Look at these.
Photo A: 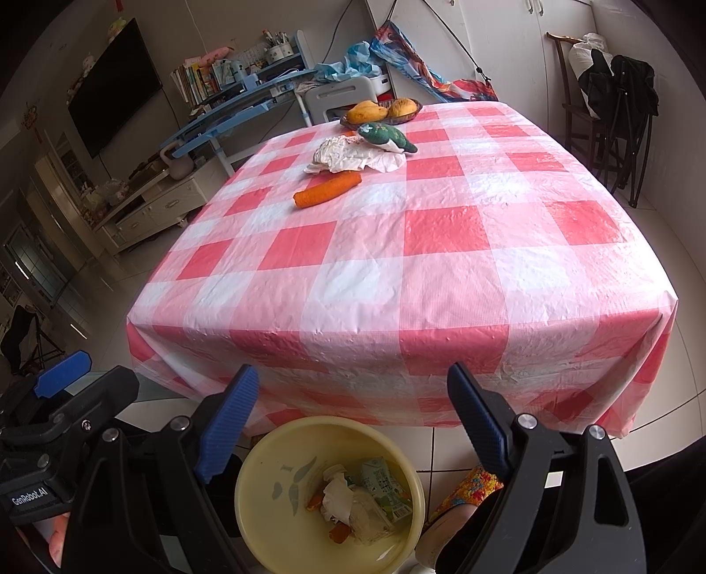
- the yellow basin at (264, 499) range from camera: 268 millimeters
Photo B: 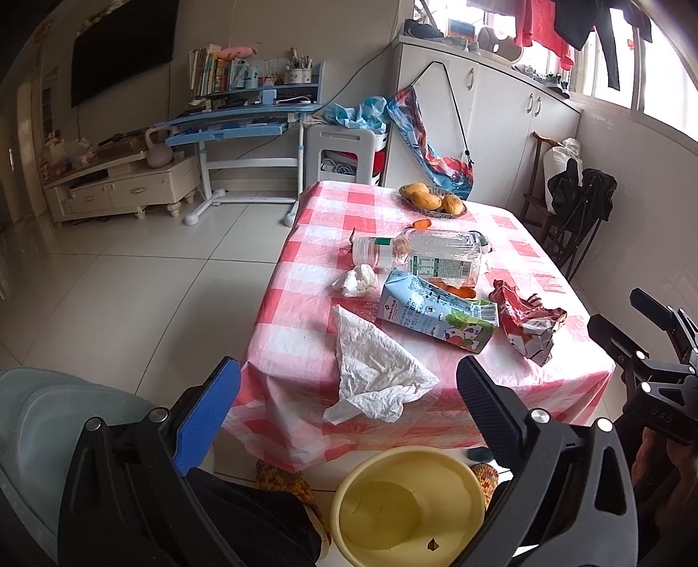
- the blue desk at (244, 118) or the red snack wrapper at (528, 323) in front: the red snack wrapper
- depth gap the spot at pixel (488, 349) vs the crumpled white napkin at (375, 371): 37 millimeters
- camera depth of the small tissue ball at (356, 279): 304 millimeters
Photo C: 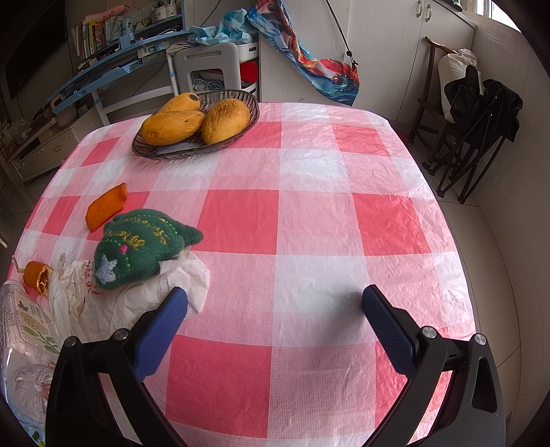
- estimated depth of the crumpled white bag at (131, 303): 85 millimeters
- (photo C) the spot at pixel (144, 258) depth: 81 millimeters
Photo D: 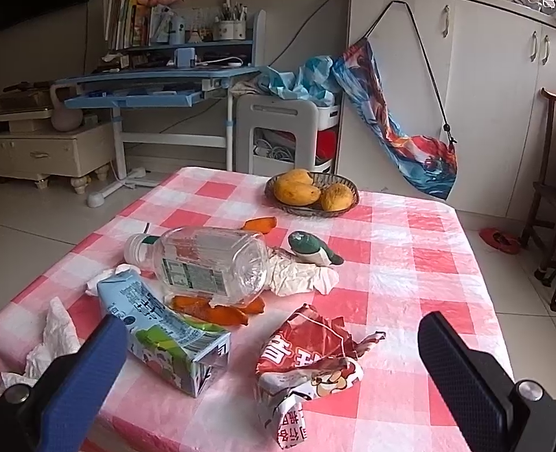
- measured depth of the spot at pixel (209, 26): 1380 millimeters
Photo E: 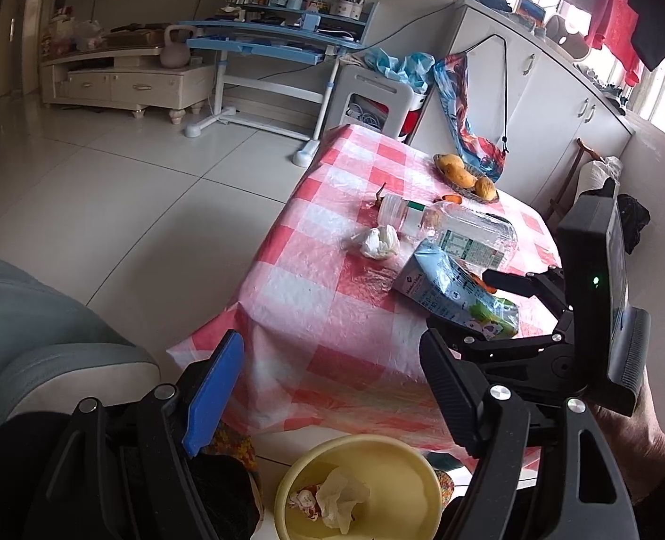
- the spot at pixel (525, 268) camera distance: 376 millimeters
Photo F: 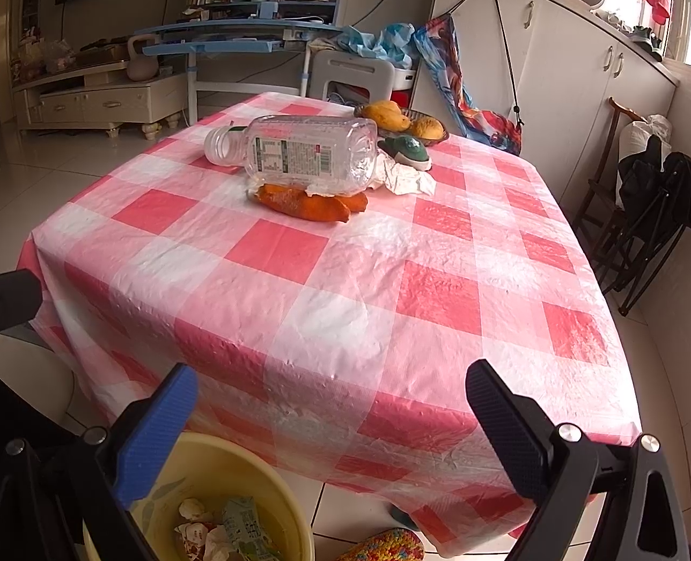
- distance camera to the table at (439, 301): 202 millimeters
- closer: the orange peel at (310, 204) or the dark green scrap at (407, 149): the orange peel
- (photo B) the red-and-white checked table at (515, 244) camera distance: 454 millimeters
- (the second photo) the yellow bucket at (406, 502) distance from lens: 406 millimeters
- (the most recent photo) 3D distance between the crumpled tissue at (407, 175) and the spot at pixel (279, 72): 1379 millimeters
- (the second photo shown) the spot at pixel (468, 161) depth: 1189 millimeters
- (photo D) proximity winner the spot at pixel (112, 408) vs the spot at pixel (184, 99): the spot at pixel (112, 408)
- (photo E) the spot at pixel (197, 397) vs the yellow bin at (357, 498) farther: the yellow bin at (357, 498)
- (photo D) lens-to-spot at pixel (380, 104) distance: 1175 millimeters
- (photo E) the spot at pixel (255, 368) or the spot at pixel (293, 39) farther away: the spot at pixel (293, 39)
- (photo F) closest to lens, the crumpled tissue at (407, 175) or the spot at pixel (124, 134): the crumpled tissue at (407, 175)
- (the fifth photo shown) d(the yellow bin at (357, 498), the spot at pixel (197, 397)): 527 millimeters
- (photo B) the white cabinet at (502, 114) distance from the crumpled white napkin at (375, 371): 1483 millimeters
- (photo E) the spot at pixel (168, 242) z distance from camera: 740 millimeters
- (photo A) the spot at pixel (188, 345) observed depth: 202 millimeters
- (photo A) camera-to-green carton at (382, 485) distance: 369 millimeters
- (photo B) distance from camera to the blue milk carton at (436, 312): 245 millimeters
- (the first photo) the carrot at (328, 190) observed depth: 237 millimeters
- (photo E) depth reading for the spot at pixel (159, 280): 654 millimeters
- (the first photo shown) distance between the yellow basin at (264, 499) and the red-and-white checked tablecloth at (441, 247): 357 millimeters
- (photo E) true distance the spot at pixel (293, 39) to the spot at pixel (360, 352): 1162 millimeters
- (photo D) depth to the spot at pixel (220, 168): 1689 millimeters
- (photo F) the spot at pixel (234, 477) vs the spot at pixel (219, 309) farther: the spot at pixel (234, 477)
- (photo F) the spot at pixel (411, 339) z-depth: 175 millimeters
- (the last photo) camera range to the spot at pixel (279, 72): 1302 millimeters
